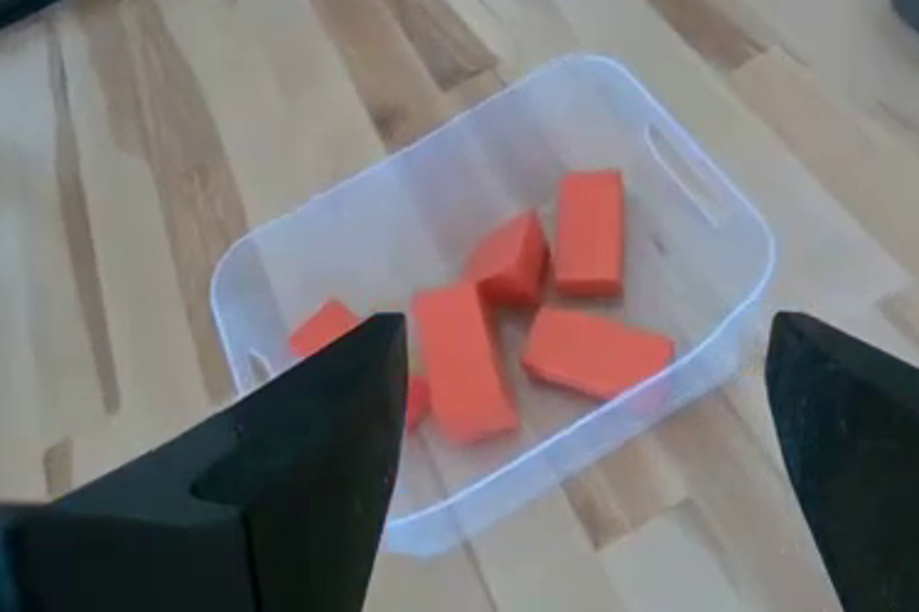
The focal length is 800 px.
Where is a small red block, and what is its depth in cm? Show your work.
Pixel: (509, 259)
Edge pixels: (499, 303), (515, 218)
Apparent size = √((515 − 499)² + (303 − 218)²) = 86 px
Actual size ≈ 3.9 cm
Distance from the camera = focal length × actual size / apparent size = 800 × 3.9 / 86 = 36.3 cm
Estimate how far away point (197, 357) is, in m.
0.405
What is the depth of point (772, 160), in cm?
39.2
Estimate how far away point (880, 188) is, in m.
0.370
